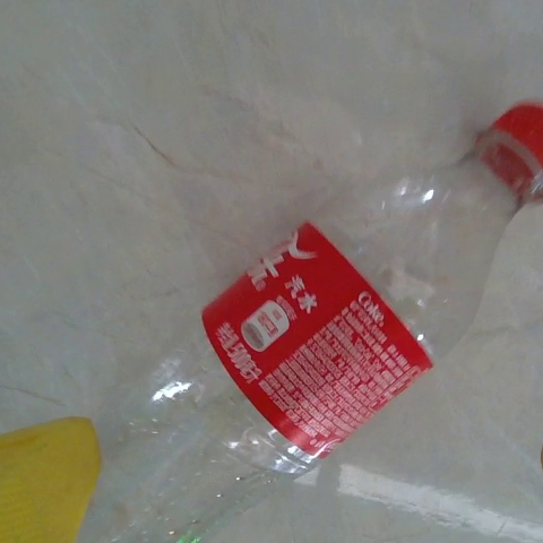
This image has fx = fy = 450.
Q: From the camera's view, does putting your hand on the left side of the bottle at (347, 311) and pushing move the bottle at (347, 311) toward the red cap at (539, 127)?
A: Yes
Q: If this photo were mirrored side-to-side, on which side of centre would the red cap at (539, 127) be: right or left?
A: Left
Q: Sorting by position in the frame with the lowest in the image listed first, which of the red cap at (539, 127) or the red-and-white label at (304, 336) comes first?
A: The red-and-white label
